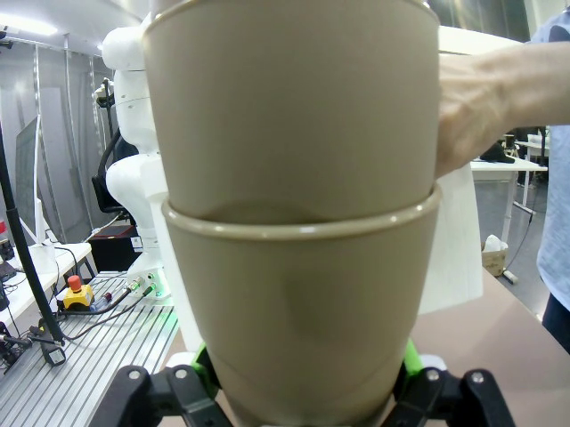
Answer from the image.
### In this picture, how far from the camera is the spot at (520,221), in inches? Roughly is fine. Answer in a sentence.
The spot at (520,221) sits 126 inches from the camera.

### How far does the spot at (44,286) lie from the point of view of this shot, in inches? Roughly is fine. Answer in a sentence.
The z-distance from the camera to the spot at (44,286) is 28 inches.

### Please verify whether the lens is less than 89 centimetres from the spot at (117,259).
No.

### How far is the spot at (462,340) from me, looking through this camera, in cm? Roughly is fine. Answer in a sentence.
Along the camera's viewing axis, the spot at (462,340) is 41 centimetres out.

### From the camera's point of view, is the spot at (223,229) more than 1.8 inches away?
Yes.

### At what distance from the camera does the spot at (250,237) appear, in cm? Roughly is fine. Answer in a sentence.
The camera sees the spot at (250,237) at a depth of 6 centimetres.

